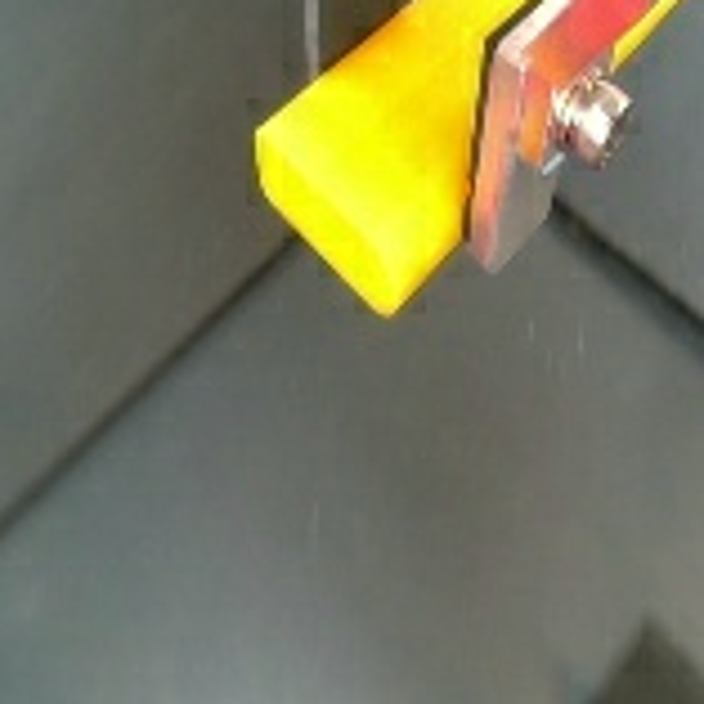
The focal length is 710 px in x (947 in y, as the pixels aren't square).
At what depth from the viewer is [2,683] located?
0.28 meters

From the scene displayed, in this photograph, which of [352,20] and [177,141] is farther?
[177,141]

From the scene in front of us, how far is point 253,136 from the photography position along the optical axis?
335 mm

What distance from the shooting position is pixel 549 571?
0.946ft

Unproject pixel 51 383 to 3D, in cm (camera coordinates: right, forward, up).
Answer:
(-12.7, 30.3, -1.0)

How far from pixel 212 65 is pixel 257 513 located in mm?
154

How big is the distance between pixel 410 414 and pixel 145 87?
6.32 inches

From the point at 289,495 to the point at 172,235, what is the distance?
10.3 cm

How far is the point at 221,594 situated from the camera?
29.0 cm

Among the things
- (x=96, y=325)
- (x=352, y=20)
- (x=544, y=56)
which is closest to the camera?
(x=544, y=56)

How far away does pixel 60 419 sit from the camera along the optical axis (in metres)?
0.31

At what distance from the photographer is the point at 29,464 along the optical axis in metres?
0.30

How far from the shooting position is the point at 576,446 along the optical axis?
1.015 feet

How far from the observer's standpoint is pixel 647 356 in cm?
32.6

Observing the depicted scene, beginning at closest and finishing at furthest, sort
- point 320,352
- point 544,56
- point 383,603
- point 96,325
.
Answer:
point 544,56 → point 383,603 → point 96,325 → point 320,352

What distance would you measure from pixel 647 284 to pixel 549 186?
0.23m

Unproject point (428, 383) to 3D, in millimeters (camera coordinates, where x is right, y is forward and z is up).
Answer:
(35, 325, -10)

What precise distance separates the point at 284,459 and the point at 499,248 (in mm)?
193

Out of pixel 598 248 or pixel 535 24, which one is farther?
pixel 598 248

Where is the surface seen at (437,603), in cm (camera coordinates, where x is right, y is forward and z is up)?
(3.4, 28.6, -7.5)

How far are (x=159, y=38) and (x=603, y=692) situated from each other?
10.75 inches

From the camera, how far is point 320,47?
148 millimetres

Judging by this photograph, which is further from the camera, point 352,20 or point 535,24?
point 352,20
